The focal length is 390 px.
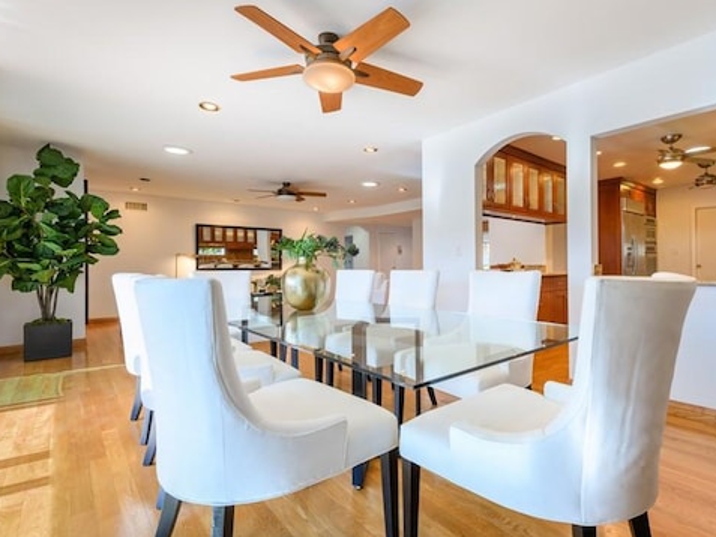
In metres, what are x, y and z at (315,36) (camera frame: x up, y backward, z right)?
(1.31, -2.24, -0.22)

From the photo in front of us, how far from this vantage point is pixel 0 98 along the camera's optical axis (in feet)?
10.8

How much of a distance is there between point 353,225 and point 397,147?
6.07 metres

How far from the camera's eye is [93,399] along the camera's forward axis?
306 cm

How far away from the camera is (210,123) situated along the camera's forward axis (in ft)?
12.2

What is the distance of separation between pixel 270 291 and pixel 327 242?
1900mm

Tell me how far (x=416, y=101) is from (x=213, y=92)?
154 cm

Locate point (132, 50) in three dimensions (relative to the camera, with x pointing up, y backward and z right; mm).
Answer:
(1291, -2449, -1314)

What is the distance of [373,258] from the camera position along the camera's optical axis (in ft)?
36.0

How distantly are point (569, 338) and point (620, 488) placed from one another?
3.19ft

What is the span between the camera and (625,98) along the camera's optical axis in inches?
97.5

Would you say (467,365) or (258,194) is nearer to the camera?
(467,365)

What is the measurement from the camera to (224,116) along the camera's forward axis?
3528 mm

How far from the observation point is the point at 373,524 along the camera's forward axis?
1507mm

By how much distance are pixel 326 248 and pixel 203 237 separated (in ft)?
20.2

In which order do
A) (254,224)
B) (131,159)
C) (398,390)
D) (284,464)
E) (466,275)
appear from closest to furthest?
(284,464) < (398,390) < (466,275) < (131,159) < (254,224)

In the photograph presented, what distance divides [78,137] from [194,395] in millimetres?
4284

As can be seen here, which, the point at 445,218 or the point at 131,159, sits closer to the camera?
the point at 445,218

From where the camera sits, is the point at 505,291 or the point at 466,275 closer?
the point at 505,291

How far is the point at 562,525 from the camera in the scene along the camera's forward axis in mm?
1432

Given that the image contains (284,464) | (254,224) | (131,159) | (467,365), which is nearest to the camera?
(284,464)

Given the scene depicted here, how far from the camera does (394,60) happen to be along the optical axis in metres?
2.48

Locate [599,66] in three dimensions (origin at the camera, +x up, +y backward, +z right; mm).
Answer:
(1341, -2481, 1614)
